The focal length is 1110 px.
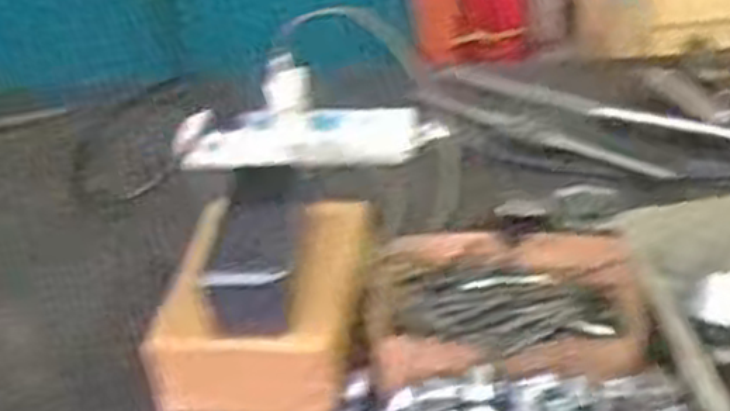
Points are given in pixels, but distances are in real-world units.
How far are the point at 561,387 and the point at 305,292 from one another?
17.7 cm

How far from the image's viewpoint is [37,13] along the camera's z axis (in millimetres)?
2471

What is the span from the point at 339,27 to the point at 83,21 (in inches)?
64.12

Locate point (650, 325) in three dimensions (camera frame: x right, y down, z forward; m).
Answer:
(0.179, 0.075, 0.691)

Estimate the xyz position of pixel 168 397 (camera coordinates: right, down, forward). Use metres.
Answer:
(-0.127, 0.123, 0.713)

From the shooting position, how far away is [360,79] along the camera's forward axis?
1006 millimetres

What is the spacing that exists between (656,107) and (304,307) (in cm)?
45.3

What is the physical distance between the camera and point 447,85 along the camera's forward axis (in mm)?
1051

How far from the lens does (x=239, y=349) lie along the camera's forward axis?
2.269 feet

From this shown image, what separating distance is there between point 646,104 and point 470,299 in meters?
0.377

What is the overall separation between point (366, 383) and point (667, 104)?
456 mm

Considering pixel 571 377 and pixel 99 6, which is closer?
pixel 571 377

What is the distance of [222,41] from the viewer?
253.2cm

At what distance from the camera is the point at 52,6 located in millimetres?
2474

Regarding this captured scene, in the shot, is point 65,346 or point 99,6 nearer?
point 65,346

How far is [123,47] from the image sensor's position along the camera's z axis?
2507 millimetres

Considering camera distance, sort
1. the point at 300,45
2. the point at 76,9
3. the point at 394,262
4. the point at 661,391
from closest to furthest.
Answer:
1. the point at 661,391
2. the point at 394,262
3. the point at 300,45
4. the point at 76,9

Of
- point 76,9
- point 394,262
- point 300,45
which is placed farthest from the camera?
point 76,9

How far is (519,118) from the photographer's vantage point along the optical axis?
1004 millimetres

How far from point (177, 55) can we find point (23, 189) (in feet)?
5.145

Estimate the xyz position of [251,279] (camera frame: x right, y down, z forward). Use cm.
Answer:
(-7.4, 4.8, 71.8)

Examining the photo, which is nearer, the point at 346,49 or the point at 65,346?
the point at 65,346

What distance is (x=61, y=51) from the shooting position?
2498mm
